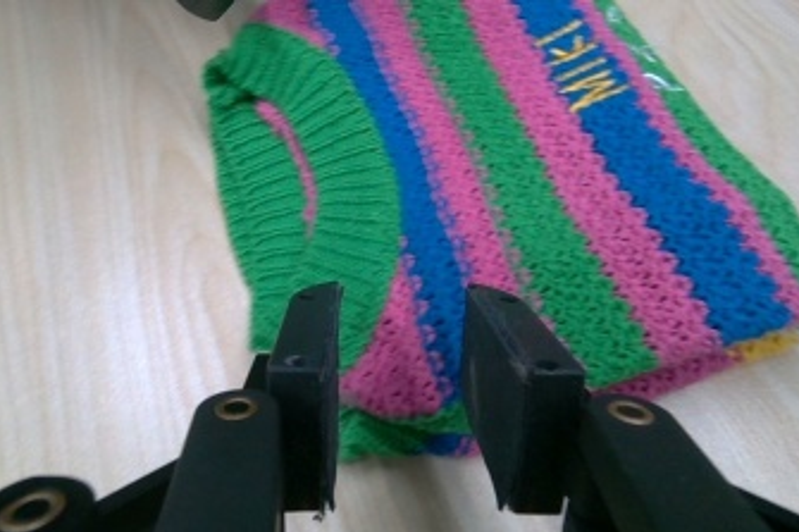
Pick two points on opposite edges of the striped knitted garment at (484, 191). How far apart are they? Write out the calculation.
True span ≈ 12.9 cm
Edge pixels: (242, 264), (710, 124)
Span in the image = √((710 − 242)² + (264 − 124)²) = 488 px
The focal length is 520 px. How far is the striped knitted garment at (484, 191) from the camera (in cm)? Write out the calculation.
Distance from the camera = focal length × true span / span in the image = 520 × 12.9 / 488 = 13.7 cm
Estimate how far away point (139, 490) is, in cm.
6.4
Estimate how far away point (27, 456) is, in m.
0.134
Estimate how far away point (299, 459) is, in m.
0.073
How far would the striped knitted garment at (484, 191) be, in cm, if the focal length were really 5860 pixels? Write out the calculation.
Distance from the camera = focal length × true span / span in the image = 5860 × 12.9 / 488 = 154.9 cm
